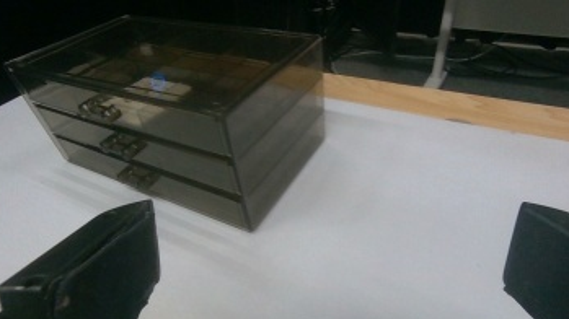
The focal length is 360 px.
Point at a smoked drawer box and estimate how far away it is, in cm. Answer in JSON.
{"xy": [176, 104], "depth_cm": 22.1}
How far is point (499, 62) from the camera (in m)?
1.765
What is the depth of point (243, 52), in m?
0.320
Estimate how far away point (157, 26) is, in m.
0.350
